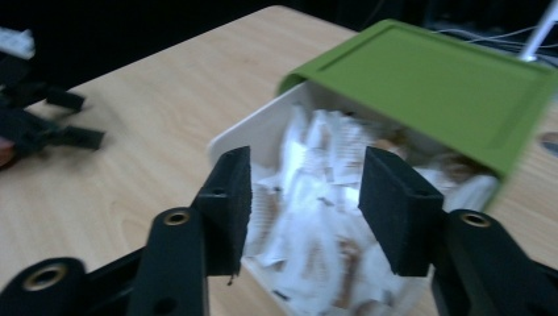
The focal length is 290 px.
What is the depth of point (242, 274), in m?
0.231
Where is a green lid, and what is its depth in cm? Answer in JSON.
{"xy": [454, 88], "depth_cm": 19.2}
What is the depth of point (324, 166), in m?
0.196
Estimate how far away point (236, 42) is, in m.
0.508
